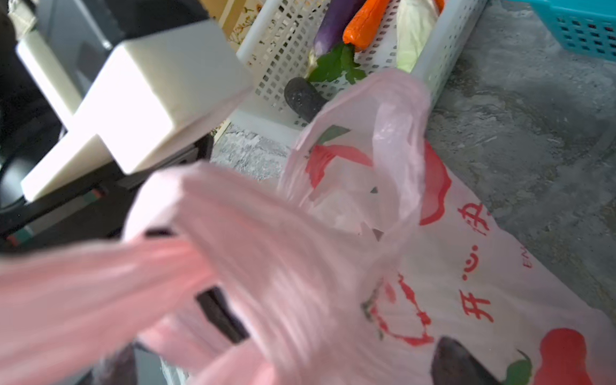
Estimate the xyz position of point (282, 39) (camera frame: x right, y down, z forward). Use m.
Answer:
(-0.036, -0.197, 0.473)

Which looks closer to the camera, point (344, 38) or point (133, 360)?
point (133, 360)

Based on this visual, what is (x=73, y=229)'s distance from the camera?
0.408 ft

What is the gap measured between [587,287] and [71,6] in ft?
1.078

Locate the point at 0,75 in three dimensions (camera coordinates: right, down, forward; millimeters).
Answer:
(-130, -47, 140)

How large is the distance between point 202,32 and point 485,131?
32.4cm

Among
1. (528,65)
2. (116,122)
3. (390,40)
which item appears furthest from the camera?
(390,40)

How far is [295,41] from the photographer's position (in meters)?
0.487

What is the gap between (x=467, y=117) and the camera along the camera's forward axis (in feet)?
1.179

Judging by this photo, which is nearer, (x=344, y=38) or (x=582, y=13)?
(x=582, y=13)

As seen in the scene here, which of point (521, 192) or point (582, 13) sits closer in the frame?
point (582, 13)

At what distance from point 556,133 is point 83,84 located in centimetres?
34.8

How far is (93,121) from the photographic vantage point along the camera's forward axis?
0.275 ft

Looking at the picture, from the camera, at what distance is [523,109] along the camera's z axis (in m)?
0.332

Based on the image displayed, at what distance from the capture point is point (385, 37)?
0.449 m

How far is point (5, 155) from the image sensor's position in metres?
0.149

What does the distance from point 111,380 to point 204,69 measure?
7.0 cm

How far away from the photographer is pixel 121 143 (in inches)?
3.29

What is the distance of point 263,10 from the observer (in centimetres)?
44.8

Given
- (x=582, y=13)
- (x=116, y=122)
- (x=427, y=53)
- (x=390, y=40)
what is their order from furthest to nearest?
1. (x=390, y=40)
2. (x=427, y=53)
3. (x=582, y=13)
4. (x=116, y=122)

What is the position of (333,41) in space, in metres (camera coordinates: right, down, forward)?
(0.031, -0.186, 0.455)

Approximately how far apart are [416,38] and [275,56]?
0.196 metres

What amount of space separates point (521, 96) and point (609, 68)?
6.3cm
